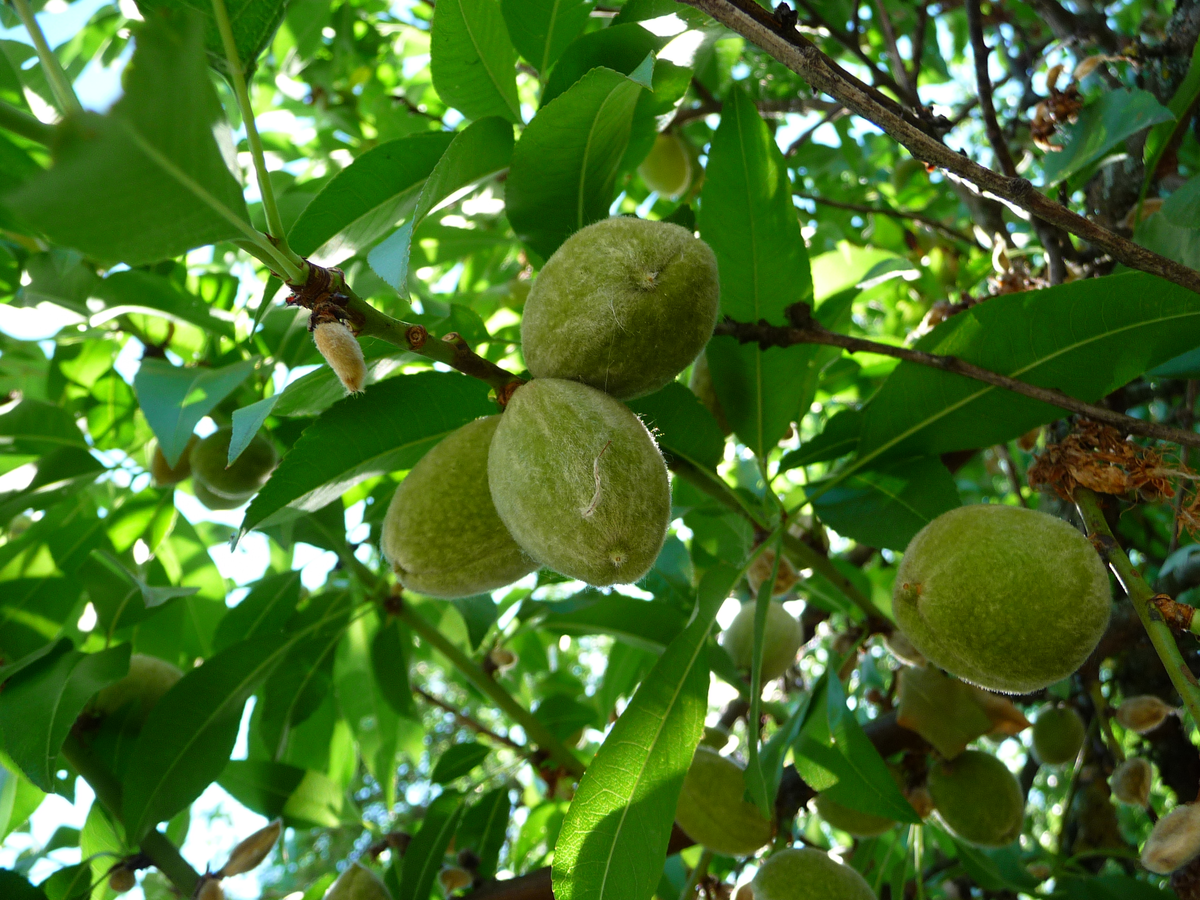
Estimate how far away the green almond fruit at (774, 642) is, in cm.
29.0
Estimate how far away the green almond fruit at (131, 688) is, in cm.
25.2
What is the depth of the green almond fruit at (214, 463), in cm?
26.6
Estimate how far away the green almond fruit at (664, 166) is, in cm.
36.0
